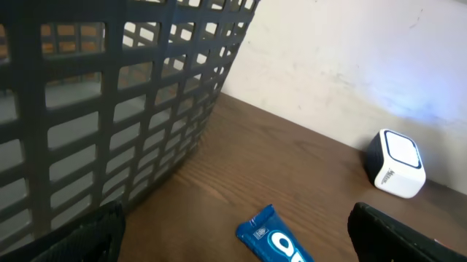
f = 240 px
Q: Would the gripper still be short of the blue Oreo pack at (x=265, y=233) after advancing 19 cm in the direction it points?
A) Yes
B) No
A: B) No
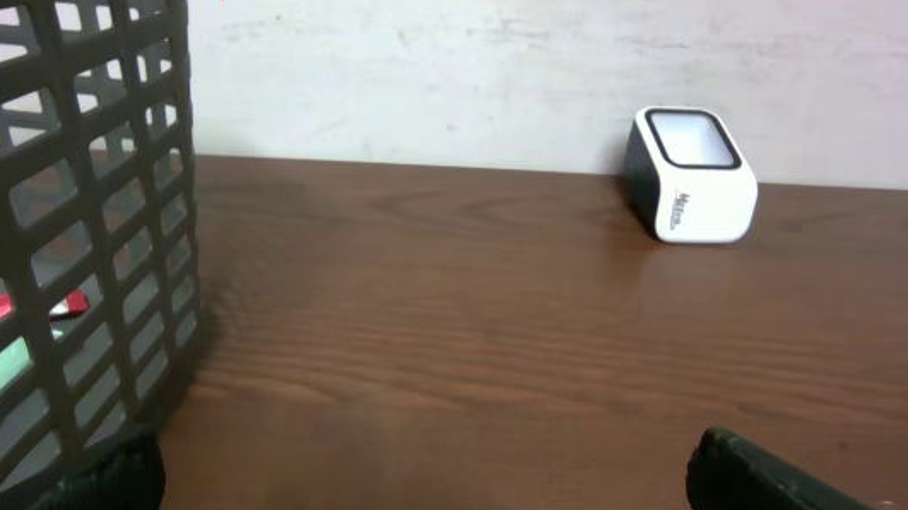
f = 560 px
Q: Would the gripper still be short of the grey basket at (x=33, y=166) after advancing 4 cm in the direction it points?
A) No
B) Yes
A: B) Yes
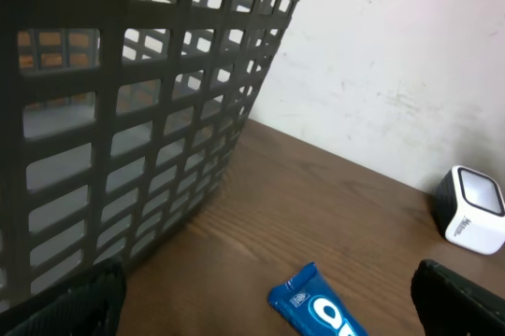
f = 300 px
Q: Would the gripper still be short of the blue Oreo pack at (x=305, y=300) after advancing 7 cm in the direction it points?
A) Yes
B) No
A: A) Yes
